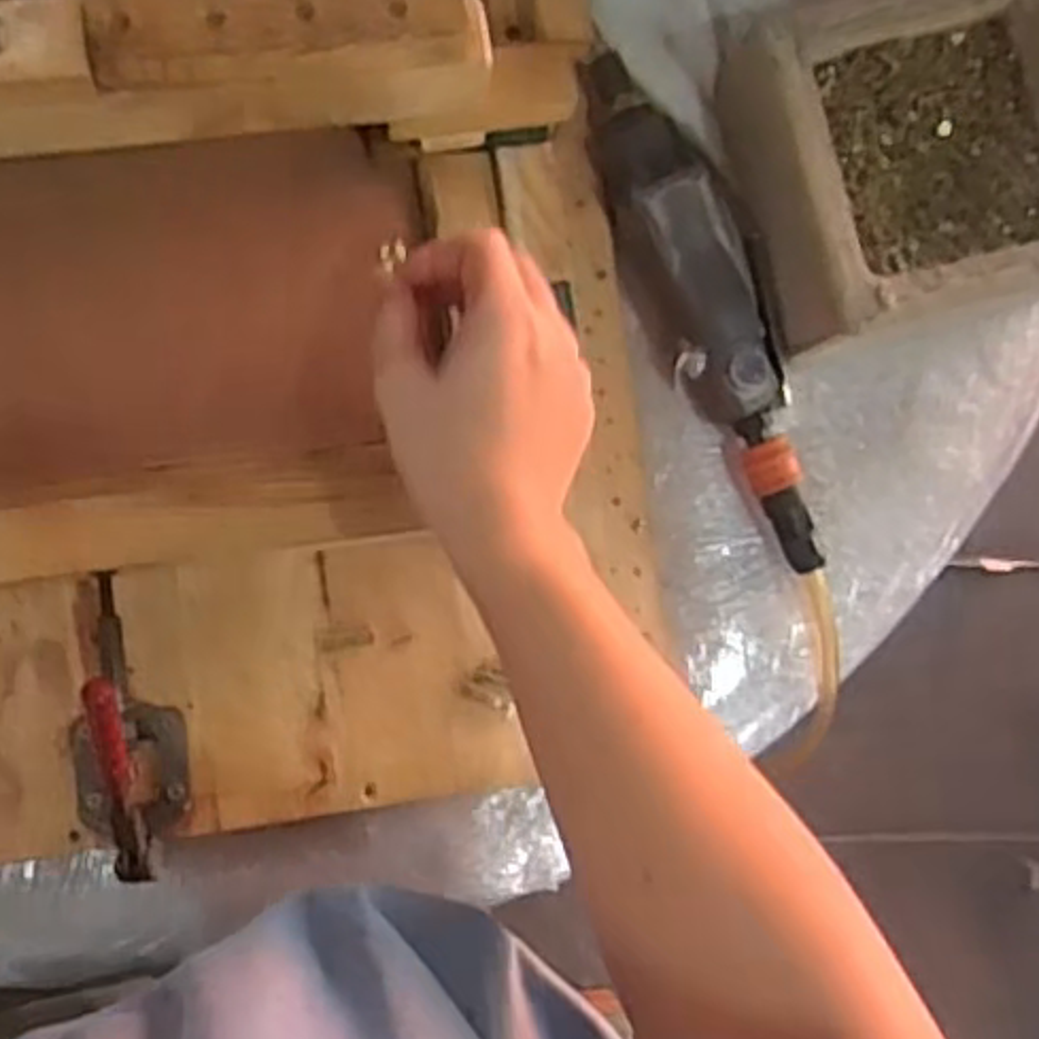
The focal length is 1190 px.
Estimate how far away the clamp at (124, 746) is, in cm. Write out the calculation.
Endpoints: (111, 573), (124, 883)
True size: about 14.6 cm
Apparent size = sqrt((124 - 111)^2 + (883 - 573)^2) = 310 px
Distance = focal length * true size / apparent size = 1190 * 14.6 / 310 = 56.0 cm
